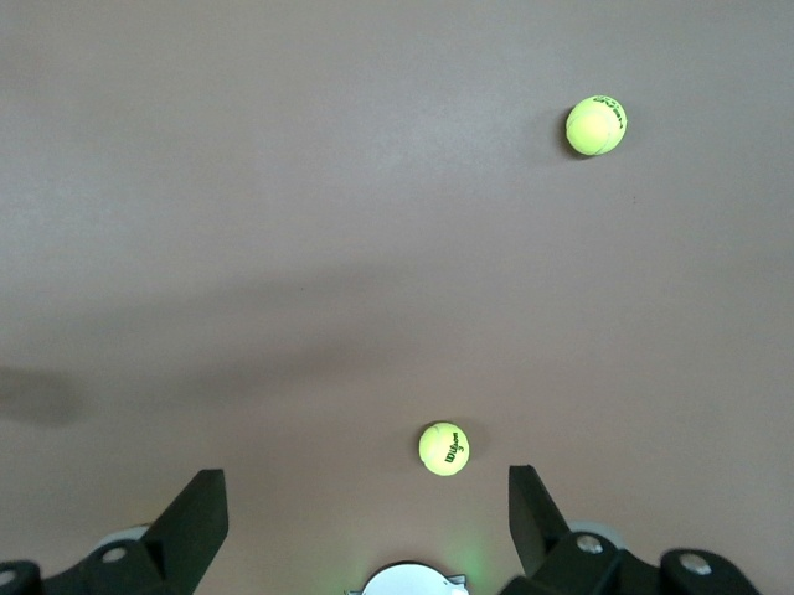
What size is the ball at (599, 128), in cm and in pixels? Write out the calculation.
True span ≈ 6.6 cm
Edge pixels: (576, 105), (616, 145)
Span in pixels = √((616 − 576)² + (145 − 105)²) = 57 px
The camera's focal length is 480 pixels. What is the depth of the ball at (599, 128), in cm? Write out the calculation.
Distance = focal length × true span ÷ span in pixels = 480 × 6.6 ÷ 57 = 55.6 cm
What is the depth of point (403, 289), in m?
0.638
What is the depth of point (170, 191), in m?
0.600
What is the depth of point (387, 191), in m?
0.608
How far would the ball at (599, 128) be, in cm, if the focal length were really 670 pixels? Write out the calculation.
Distance = focal length × true span ÷ span in pixels = 670 × 6.6 ÷ 57 = 77.6 cm
